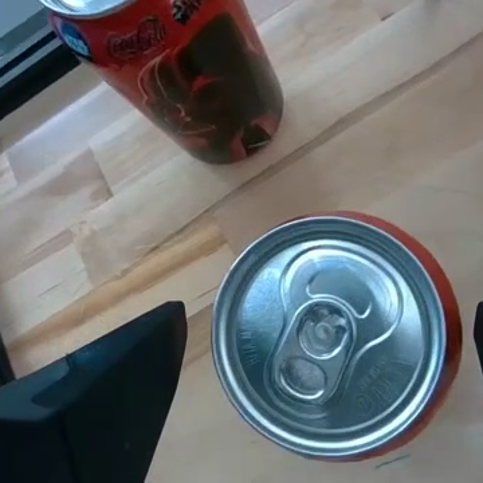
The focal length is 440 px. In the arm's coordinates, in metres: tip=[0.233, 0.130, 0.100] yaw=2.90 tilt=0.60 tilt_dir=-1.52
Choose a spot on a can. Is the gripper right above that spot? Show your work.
Can: at (338, 326)
Where the gripper would land: (327, 321)
Offset right in the picture ≈ 0.004 m
Offset up in the picture ≈ -0.002 m
Picture right, in the arm's axes = (cos(yaw), sin(yaw)) = (cos(2.90), sin(2.90)) = (-0.971, 0.239)
Picture up, in the arm's axes = (-sin(yaw), cos(yaw)) = (-0.239, -0.971)
Move = offset right · picture right + offset up · picture up = 0.004 · (-0.971, 0.239) + (-0.002) · (-0.239, -0.971) = (-0.003, 0.003) m
Target = tip + move = (0.233, 0.130) + (-0.003, 0.003) = (0.230, 0.133) m
Distance to move = √((-0.003)² + 0.003²) = 0.004 m
Lined up (within 0.02 m)? 0.004 < 0.02, so yes
